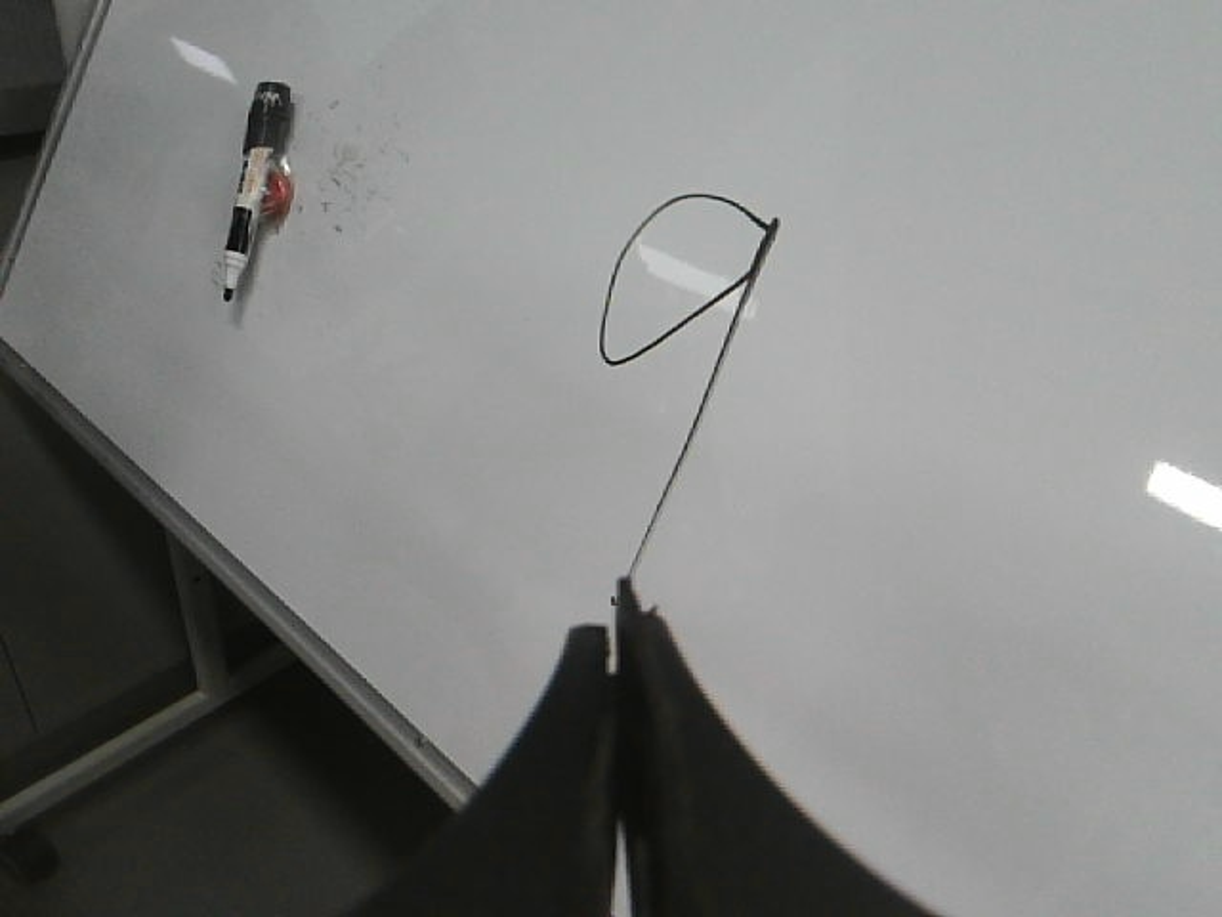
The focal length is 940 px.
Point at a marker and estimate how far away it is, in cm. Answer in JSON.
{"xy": [270, 115], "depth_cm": 58.0}
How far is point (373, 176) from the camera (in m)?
0.564
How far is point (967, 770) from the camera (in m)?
0.367
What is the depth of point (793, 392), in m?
0.420
